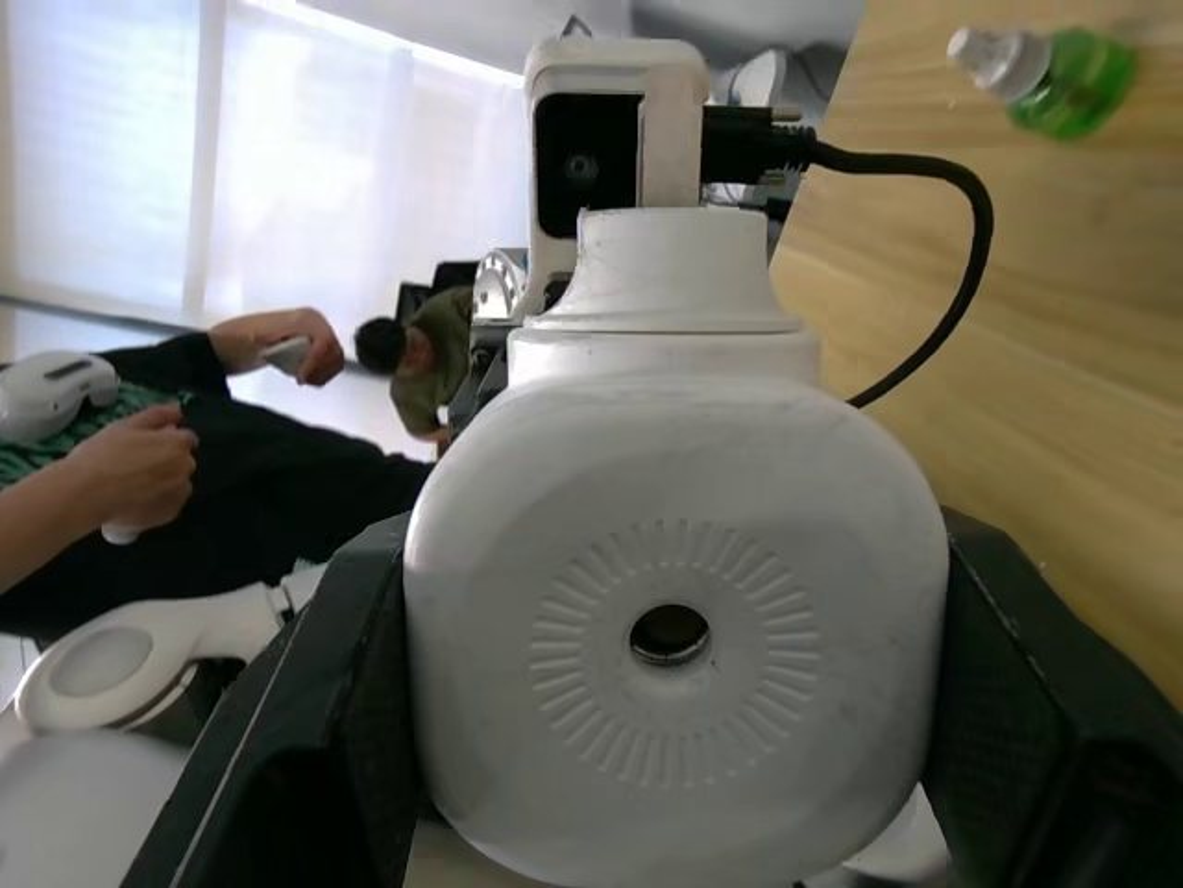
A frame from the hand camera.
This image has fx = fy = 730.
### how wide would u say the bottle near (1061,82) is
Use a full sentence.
The breadth of the bottle near (1061,82) is about 44 mm.

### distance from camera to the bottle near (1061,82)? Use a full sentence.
The estimated depth of the bottle near (1061,82) from the camera is 330 mm.

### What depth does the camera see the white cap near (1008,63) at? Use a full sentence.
The depth of the white cap near (1008,63) is 329 mm.

